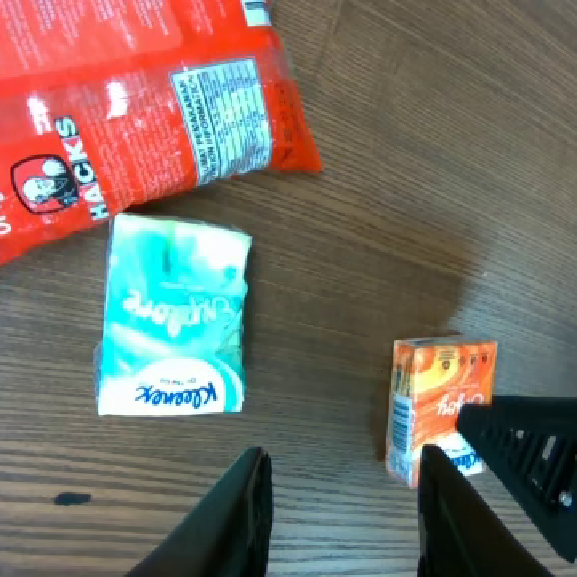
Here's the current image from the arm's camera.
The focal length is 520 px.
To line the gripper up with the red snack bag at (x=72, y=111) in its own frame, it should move 8.4 cm left and 5.2 cm up.
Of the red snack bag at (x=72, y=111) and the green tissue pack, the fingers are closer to the green tissue pack.
